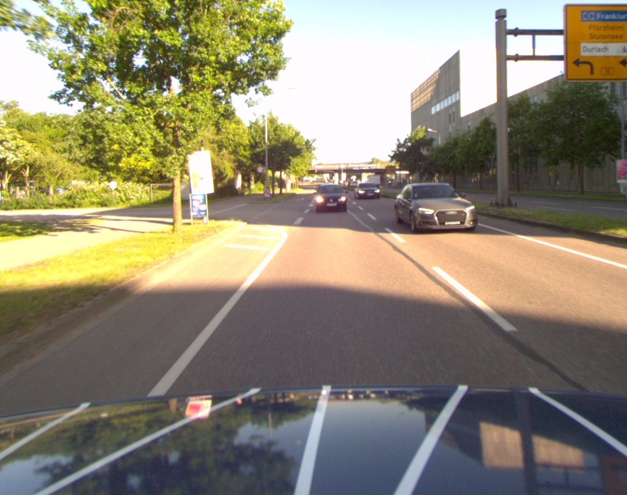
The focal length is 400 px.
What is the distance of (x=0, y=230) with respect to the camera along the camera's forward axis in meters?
16.2

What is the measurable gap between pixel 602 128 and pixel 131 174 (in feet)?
131

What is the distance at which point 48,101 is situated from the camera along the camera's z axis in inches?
405

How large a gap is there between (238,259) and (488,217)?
9.74 meters

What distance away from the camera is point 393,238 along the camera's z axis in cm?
1145

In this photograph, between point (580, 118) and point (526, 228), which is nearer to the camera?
point (526, 228)

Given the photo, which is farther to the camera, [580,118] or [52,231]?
[580,118]

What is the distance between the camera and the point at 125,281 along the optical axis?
6.93 meters

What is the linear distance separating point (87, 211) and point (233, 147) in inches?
1504

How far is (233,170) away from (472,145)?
31.2 meters

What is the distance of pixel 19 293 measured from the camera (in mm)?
6547

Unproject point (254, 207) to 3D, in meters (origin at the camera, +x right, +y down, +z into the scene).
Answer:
(-4.09, -2.92, 28.42)

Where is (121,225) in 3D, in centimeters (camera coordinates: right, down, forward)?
(-802, -98, 1725)

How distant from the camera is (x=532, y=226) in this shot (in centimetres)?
1163

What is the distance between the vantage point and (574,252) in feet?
27.5

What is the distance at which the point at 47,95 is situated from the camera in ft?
33.6

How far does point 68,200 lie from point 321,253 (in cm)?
3115

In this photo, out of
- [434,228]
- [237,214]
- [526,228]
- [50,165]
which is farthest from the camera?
[50,165]

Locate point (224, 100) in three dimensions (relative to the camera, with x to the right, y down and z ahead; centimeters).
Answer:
(-281, -462, 1222)

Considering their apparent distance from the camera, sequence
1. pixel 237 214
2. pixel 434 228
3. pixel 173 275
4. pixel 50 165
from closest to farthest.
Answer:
1. pixel 173 275
2. pixel 434 228
3. pixel 237 214
4. pixel 50 165

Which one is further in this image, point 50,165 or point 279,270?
point 50,165

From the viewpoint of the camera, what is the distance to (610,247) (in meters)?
8.49

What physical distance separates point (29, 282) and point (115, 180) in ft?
116
